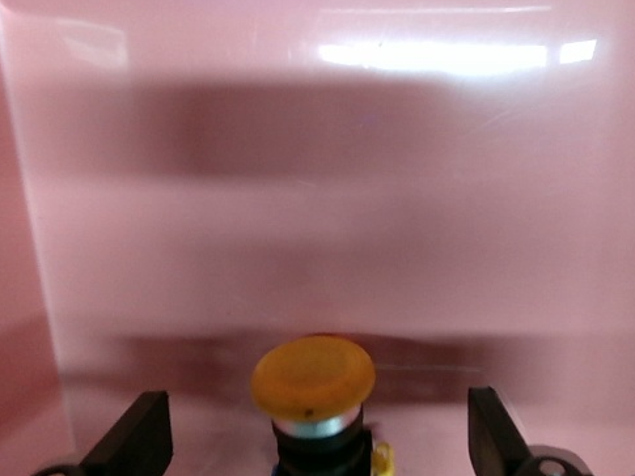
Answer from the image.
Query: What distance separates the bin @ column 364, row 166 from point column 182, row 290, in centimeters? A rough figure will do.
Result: 7 centimeters.
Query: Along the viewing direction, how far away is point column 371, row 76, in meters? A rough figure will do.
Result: 0.15 meters.
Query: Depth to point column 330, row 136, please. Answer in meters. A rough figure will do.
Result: 0.15 meters.
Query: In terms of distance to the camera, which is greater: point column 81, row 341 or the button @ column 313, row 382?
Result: Point column 81, row 341.
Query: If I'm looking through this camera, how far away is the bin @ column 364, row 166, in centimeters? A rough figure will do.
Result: 16 centimeters.
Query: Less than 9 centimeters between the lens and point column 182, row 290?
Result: No.
